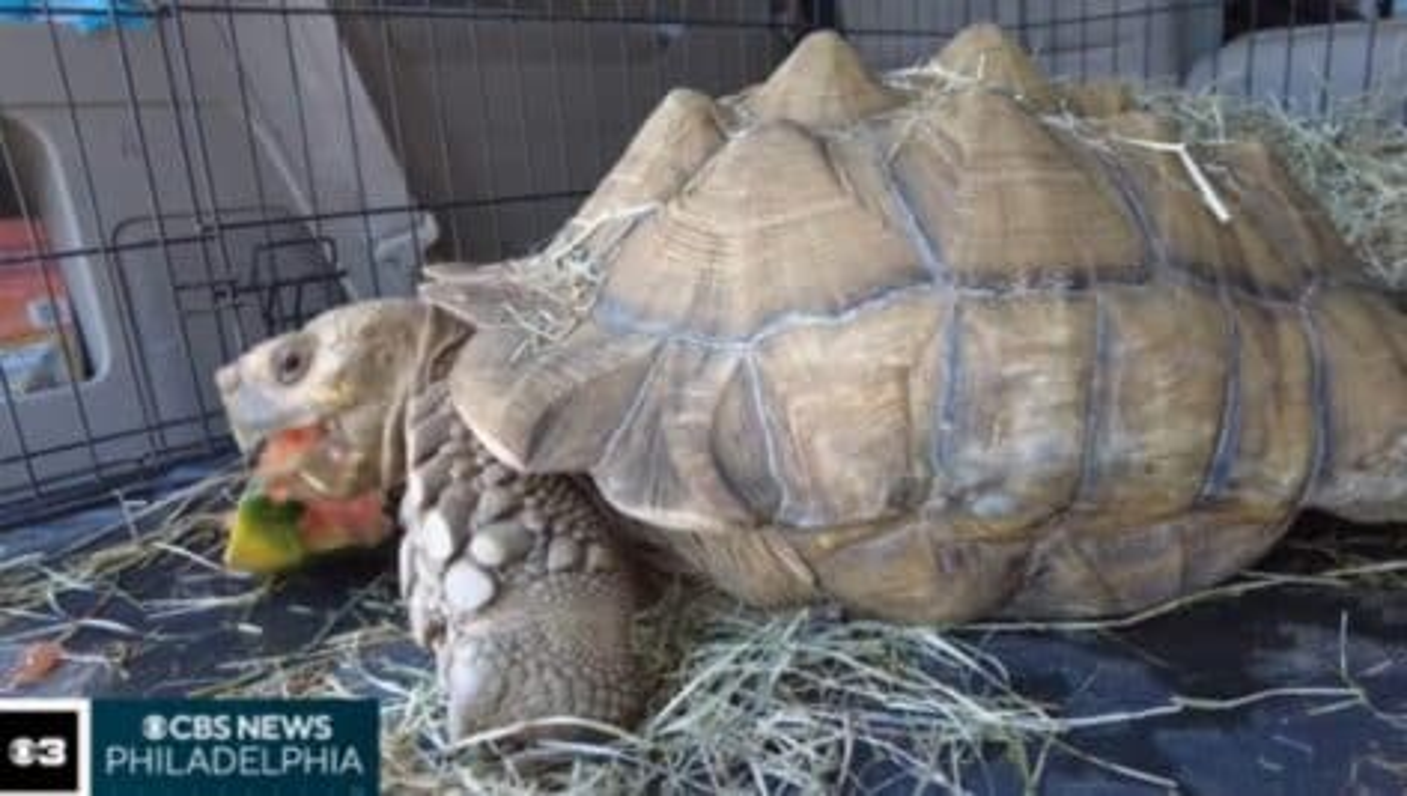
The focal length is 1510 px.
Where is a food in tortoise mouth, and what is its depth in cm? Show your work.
Pixel: (296, 511)
Opposite edges: (231, 529), (380, 490)
Size in pixels = √((380 - 231)² + (529 - 490)²) = 154 px
True size ≈ 7.5 cm
Depth = focal length × true size / size in pixels = 1510 × 7.5 / 154 = 73.5 cm
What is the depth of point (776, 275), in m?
0.607
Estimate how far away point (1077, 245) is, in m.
0.605
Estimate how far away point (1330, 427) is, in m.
0.619
